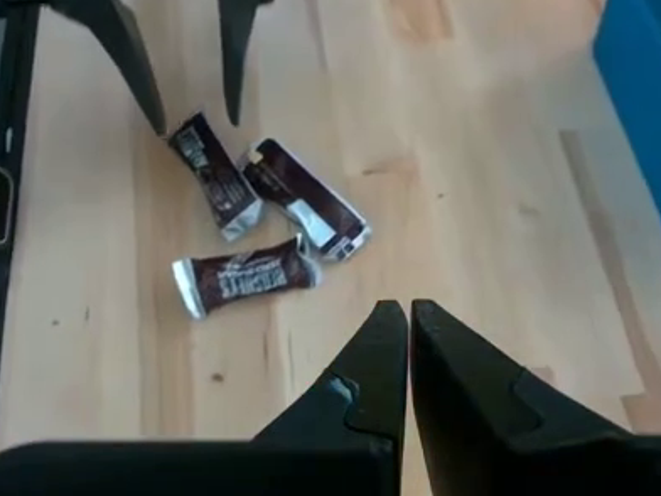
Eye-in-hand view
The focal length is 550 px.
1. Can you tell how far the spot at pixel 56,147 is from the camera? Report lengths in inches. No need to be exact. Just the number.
13
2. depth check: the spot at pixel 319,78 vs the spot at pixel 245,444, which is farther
spot at pixel 319,78
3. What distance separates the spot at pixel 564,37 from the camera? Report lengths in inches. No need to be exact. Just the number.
14
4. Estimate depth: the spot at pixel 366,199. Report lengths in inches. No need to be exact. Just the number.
12
